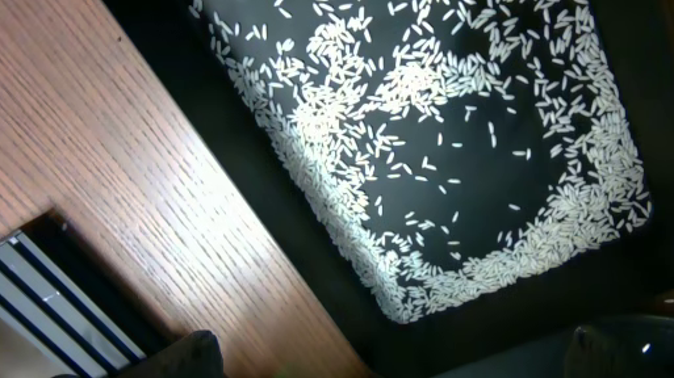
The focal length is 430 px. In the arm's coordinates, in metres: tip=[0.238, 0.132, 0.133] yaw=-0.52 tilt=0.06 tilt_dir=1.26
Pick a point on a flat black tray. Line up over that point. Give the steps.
Flat black tray: at (367, 345)
Where the gripper would land: (398, 162)
Gap right in the image: about -0.017 m
Gap up in the image: about -0.102 m
Image right, in the arm's axes = (cos(yaw), sin(yaw)) = (cos(-0.52), sin(-0.52)) = (0.868, -0.497)
Image up, in the arm's axes = (-sin(yaw), cos(yaw)) = (0.497, 0.868)
Move = gap right * image right + gap up * image up = -0.017 * (0.868, -0.497) + (-0.102) * (0.497, 0.868) = (-0.065, -0.080) m
Target = tip + move = (0.238, 0.132) + (-0.065, -0.080) = (0.173, 0.052) m
Distance to move = sqrt((-0.065)^2 + (-0.080)^2) = 0.103 m
Lined up already (within 0.02 m)? 0.103 >= 0.02, so no
